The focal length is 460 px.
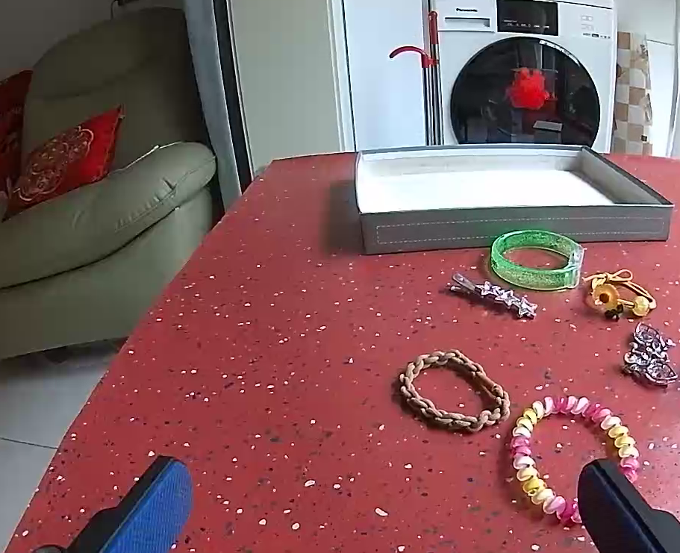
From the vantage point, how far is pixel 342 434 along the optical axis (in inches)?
8.62

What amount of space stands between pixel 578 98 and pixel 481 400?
1.408 m

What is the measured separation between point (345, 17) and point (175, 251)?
883 mm

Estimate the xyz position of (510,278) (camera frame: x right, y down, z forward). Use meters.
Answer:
(0.122, 0.000, 0.316)

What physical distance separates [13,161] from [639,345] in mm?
2013

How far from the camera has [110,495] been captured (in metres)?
0.199

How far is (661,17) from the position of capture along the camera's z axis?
3.893 ft

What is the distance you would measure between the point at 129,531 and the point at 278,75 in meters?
1.196

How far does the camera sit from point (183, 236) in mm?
1065

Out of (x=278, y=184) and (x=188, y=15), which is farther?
(x=188, y=15)

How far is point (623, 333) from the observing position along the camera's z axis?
254 millimetres

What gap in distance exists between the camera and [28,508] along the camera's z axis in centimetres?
18.8

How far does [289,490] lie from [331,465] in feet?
0.078

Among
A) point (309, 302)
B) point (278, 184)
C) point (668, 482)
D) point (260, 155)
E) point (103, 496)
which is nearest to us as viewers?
point (668, 482)

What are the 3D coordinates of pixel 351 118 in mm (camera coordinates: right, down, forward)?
(28, -498, 1389)

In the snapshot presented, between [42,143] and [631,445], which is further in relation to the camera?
[42,143]

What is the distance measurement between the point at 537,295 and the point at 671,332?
101mm

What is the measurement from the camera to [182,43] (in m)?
1.405

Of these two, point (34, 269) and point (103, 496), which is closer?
point (103, 496)

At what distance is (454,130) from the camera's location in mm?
1394

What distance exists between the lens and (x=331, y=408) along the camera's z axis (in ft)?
0.772

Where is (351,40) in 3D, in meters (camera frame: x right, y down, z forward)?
(0.021, -0.752, 1.329)

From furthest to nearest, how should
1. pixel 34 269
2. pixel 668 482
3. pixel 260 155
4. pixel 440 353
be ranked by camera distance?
pixel 260 155 → pixel 34 269 → pixel 440 353 → pixel 668 482
